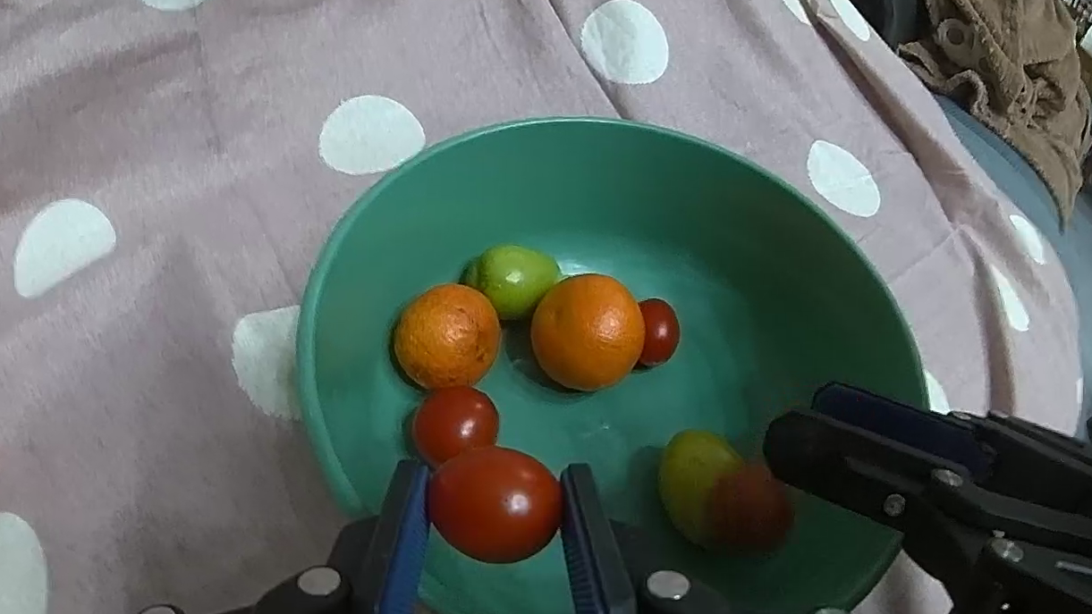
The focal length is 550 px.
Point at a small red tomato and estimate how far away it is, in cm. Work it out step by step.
Position in the image: (657, 331)
Edge pixels: (658, 364), (660, 298)
Apparent span = √((660 - 658)² + (364 - 298)²) = 66 px
True span ≈ 2.8 cm
Distance = focal length × true span / apparent span = 550 × 2.8 / 66 = 23.3 cm
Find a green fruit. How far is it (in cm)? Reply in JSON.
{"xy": [513, 278], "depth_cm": 22.5}
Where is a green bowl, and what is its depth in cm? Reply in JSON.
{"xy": [679, 179], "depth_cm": 22.7}
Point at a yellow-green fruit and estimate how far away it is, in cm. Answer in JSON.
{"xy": [689, 473], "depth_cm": 17.8}
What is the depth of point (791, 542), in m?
0.157
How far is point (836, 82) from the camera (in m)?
0.360
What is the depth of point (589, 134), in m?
0.219
